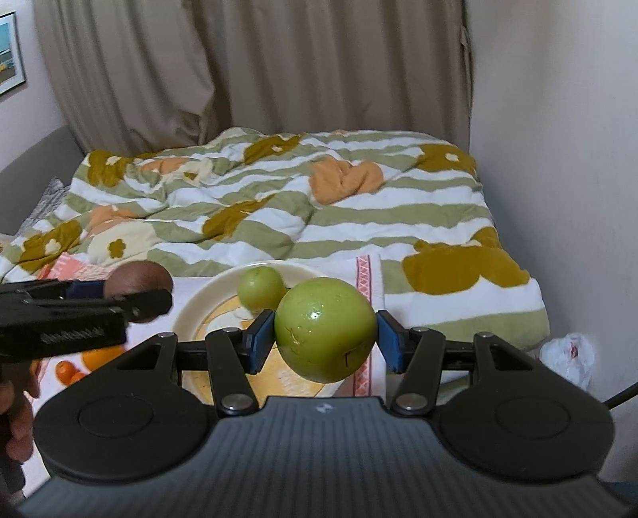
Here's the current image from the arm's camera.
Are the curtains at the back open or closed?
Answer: closed
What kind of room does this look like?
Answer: a bedroom
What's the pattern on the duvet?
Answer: green and white stripes with flowers
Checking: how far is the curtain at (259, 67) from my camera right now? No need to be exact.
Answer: roughly 1148 millimeters
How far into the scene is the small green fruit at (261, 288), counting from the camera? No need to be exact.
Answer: roughly 302 millimeters
